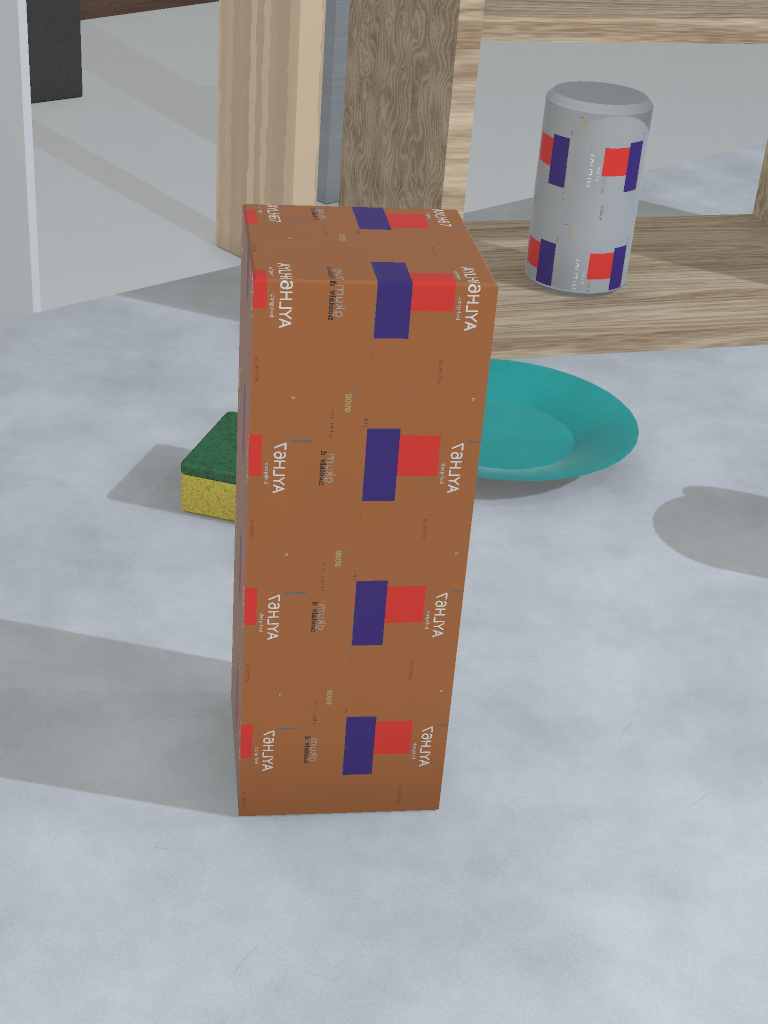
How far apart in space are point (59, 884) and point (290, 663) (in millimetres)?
103

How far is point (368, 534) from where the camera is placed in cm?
45.7

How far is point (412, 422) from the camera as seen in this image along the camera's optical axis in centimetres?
44.0

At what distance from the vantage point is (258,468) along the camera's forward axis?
44.1 cm

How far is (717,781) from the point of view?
543 millimetres

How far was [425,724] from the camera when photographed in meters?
0.498

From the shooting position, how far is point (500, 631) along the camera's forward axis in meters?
0.620

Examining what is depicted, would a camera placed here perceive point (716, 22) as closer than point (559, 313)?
Yes

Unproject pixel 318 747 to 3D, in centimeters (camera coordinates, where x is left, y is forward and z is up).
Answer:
(2.2, 49.7, -8.0)

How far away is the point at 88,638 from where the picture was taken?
59.5 centimetres

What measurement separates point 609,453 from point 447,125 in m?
0.203

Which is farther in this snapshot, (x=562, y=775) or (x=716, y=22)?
(x=716, y=22)

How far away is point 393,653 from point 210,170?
3.030 meters

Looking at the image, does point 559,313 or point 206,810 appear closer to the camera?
point 206,810

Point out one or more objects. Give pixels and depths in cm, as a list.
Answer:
- can (587, 187): 89.7 cm

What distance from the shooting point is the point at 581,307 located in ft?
3.018

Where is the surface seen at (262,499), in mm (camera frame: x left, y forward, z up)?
(37, 446, 4)

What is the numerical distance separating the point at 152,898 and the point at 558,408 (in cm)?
41.3
